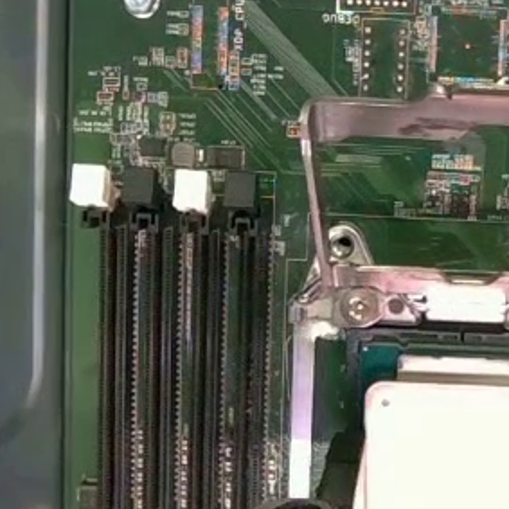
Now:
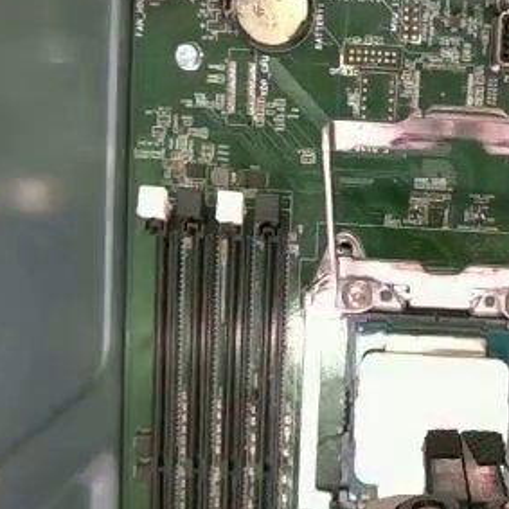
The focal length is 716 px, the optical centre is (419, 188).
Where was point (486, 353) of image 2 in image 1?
out of view
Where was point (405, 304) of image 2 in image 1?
[421, 317]
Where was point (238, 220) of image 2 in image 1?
[202, 208]
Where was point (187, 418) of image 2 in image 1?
[144, 463]
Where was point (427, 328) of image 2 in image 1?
[449, 347]
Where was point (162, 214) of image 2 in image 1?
[103, 202]
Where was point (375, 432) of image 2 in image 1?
[383, 482]
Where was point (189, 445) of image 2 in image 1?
[147, 497]
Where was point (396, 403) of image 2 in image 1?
[411, 445]
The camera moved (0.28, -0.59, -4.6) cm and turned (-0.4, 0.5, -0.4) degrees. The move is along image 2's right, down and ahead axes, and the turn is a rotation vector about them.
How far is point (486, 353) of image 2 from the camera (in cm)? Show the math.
Match in image 1: out of view, so can't triangulate
Estimated depth ~ 20.7 cm
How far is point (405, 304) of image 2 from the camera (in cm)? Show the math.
Match in image 1: (421, 317)
Lens distortion: small
With the camera's turn undone = (421, 317) rotated by (0.4, -0.5, 0.4) degrees = (414, 312)
Parallax in x = 414 - 405 = 9 px, too small to triangulate
Estimated depth ~ 20.6 cm
